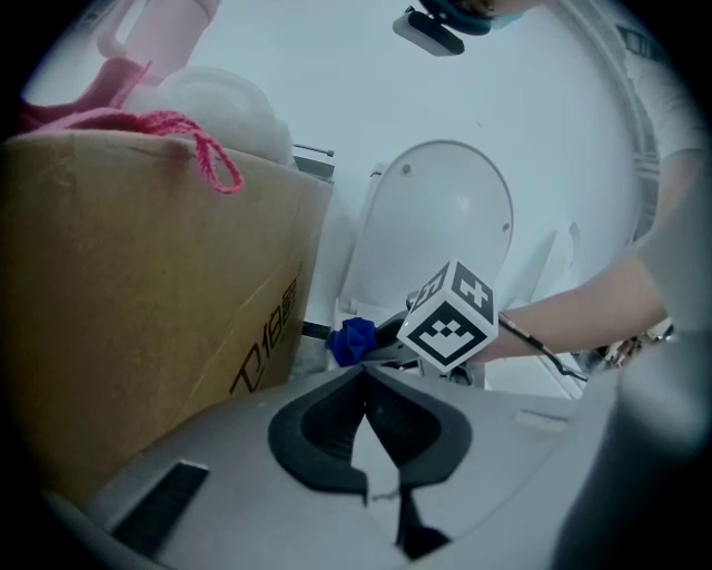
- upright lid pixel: x=438, y=217
